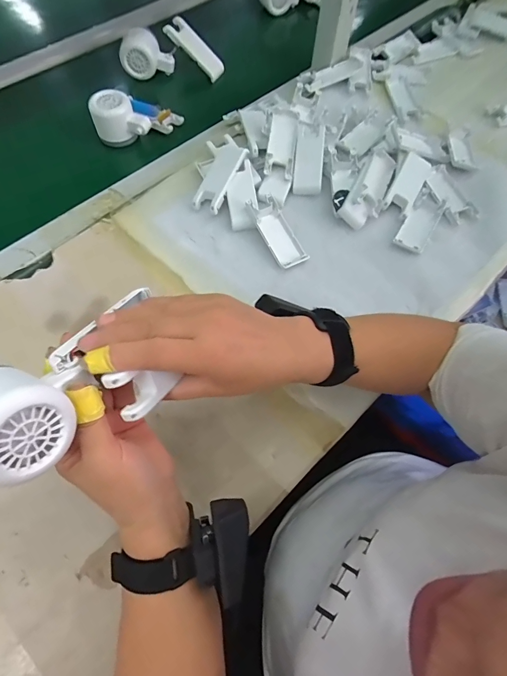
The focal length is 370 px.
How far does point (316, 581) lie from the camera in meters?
0.362

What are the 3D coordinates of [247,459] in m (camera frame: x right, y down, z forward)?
(-0.006, 0.125, 0.376)

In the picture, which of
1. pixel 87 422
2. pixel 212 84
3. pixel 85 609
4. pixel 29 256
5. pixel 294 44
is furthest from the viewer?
pixel 294 44

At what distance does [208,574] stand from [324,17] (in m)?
0.710

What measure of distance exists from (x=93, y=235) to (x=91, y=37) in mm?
429

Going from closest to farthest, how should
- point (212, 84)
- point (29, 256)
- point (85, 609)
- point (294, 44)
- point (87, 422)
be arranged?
1. point (87, 422)
2. point (85, 609)
3. point (29, 256)
4. point (212, 84)
5. point (294, 44)

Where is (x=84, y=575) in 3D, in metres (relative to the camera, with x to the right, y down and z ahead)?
(-0.151, 0.212, 0.328)

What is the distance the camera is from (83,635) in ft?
1.011

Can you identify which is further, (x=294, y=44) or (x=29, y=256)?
(x=294, y=44)

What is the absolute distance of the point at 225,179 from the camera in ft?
1.585

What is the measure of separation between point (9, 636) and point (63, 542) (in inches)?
2.96

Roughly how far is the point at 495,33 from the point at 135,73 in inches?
22.63

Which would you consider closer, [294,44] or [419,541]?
[419,541]

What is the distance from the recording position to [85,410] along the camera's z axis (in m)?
0.235

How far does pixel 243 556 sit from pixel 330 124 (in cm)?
54.5

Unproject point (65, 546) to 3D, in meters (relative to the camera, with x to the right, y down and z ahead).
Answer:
(-0.172, 0.191, 0.336)

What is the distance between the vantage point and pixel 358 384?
361mm

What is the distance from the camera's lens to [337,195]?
1.630ft

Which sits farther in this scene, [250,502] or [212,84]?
[212,84]

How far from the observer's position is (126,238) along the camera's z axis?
46.9cm

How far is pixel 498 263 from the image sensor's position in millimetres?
454

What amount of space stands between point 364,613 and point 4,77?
0.887 m

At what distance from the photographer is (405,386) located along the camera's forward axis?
342mm
